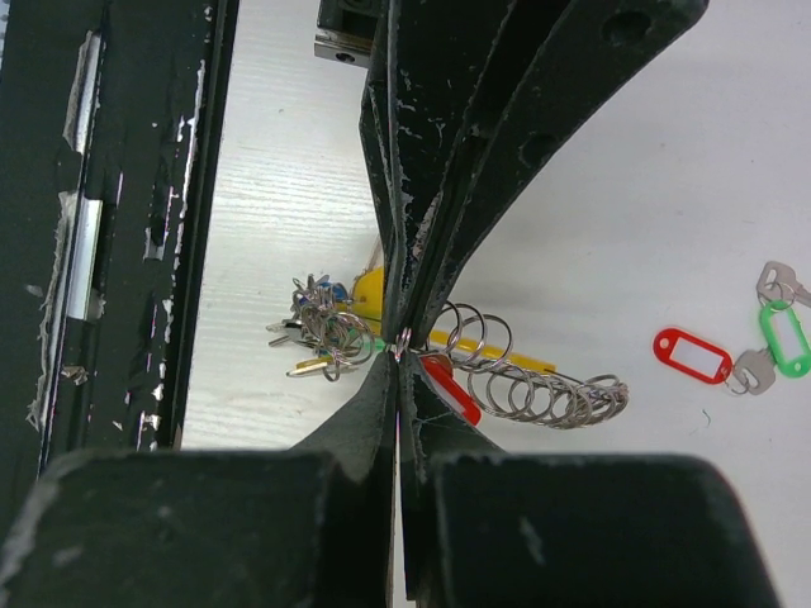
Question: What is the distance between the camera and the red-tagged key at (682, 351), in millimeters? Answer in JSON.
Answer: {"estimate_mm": 291}

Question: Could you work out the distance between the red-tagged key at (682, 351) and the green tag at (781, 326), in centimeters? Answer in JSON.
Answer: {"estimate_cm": 6.4}

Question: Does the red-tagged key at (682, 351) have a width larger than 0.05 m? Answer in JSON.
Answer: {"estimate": false}

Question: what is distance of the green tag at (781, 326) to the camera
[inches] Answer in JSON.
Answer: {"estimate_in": 11.6}

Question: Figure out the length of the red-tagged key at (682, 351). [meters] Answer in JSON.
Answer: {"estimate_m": 0.049}

